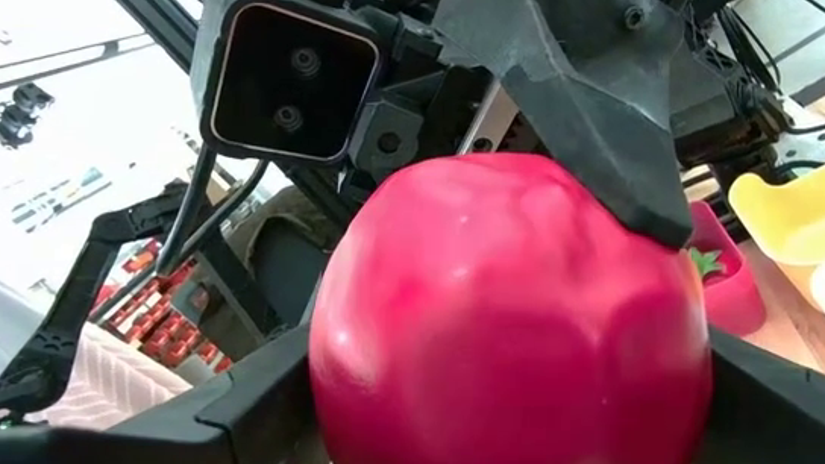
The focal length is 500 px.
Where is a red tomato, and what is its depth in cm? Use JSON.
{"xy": [511, 364], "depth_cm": 6.3}
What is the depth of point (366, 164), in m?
0.16
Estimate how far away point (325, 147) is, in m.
0.16
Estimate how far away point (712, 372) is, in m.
0.08
